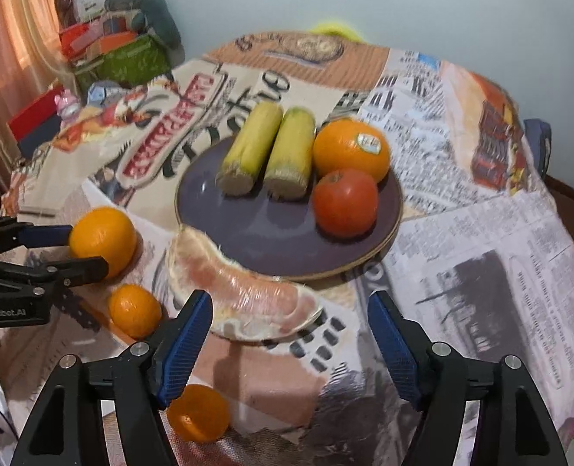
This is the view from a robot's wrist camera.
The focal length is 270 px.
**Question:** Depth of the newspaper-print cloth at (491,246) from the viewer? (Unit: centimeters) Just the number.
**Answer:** 19.1

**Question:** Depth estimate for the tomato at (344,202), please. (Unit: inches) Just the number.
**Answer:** 6.8

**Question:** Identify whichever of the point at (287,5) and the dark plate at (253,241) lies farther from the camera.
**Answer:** point at (287,5)

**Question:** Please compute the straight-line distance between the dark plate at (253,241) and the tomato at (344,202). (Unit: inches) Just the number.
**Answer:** 2.9

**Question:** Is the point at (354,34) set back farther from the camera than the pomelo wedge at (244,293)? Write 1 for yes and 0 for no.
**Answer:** 1

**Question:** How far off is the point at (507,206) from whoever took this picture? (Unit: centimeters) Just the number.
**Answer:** 21.6

